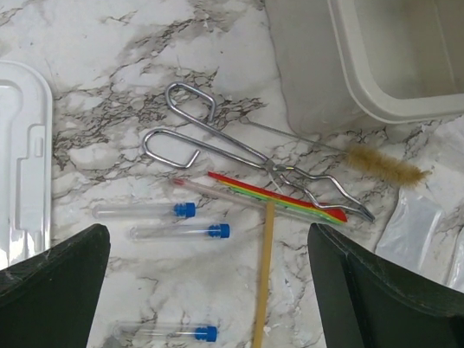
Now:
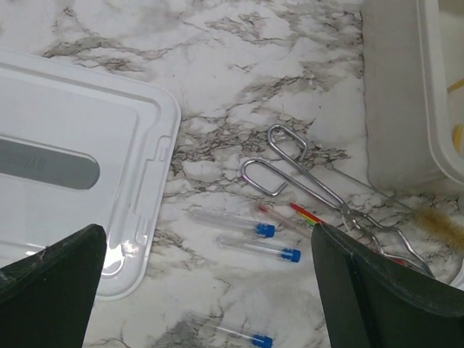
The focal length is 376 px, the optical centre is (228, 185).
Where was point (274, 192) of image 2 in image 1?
[187, 164]
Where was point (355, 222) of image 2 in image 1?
[283, 178]
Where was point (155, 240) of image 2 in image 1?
hidden
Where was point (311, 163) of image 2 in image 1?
[223, 120]
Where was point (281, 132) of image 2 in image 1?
[182, 90]
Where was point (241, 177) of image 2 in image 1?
[145, 155]
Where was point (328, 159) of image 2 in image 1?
[242, 112]
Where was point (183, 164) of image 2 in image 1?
[70, 153]
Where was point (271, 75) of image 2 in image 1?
[156, 23]
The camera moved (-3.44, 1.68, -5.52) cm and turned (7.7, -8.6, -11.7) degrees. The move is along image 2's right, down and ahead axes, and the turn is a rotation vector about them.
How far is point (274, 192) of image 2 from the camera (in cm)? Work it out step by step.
Match in image 1: (187, 164)
Lens distortion: small
Without the rotation = (187, 164) rotated by (-7.7, 8.6, 11.7) degrees = (243, 212)
Shift in x = 243 − 274 = -31 px
Pixels from centre = 243 − 228 = 15 px
Depth = (focal length × move right − pixels from centre × move ahead) ÷ shift = (376 × (-3.44) − 15 × (-5.52)) ÷ (-31) = (-1293.44 − (-82.8)) ÷ (-31) = -1210.64 ÷ (-31) = 39.1 cm
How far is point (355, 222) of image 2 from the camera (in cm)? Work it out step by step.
Match in image 1: (283, 178)
Lens distortion: small
Without the rotation = (283, 178) rotated by (-7.7, 8.6, 11.7) degrees = (338, 247)
Shift in y = 247 − 222 = 25 px
Pixels from centre = 247 − 185 = 62 px
Depth = (focal length × move down − pixels from centre × move ahead) ÷ shift = (376 × 1.68 − 62 × (-5.52)) ÷ 25 = (631.68 − (-342.24)) ÷ 25 = 973.92 ÷ 25 = 39.0 cm
